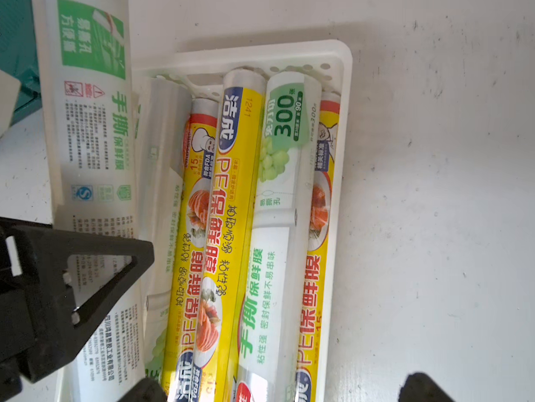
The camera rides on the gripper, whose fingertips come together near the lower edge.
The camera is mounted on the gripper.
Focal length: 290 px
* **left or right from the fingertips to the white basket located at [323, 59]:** Right
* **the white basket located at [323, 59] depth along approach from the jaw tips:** 20.1 centimeters
